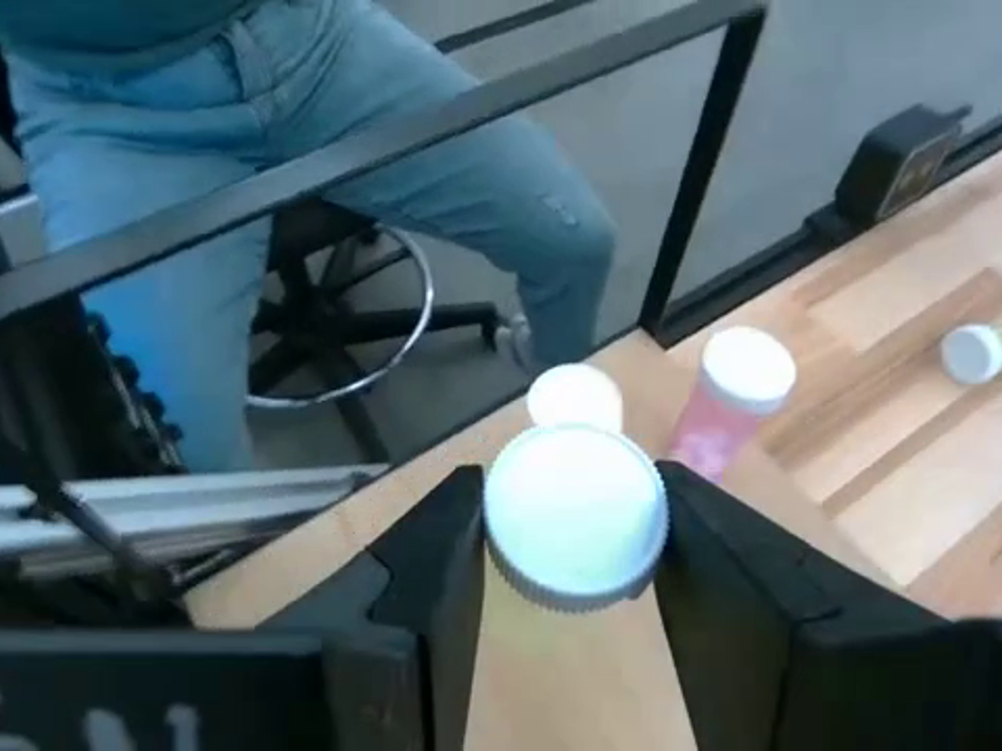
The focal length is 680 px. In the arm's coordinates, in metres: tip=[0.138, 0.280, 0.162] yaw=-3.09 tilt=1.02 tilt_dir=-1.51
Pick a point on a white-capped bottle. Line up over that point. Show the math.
White-capped bottle: at (575, 514)
Spot straight below the gripper: (562, 496)
Offset right in the image ≈ 0.001 m
Offset up in the image ≈ -0.009 m
Image right, in the arm's axes = (cos(yaw), sin(yaw)) = (cos(-3.09), sin(-3.09)) = (-0.999, -0.052)
Image up, in the arm's axes = (-sin(yaw), cos(yaw)) = (0.052, -0.999)
Move = offset right · image right + offset up · image up = 0.001 · (-0.999, -0.052) + (-0.009) · (0.052, -0.999) = (-0.001, 0.009) m
Goal = tip + move = (0.138, 0.280) + (-0.001, 0.009) = (0.137, 0.289) m
Length of the move = √((-0.001)² + 0.009²) = 0.009 m
Lined up before the move (within 0.02 m)? 0.009 < 0.02, so yes
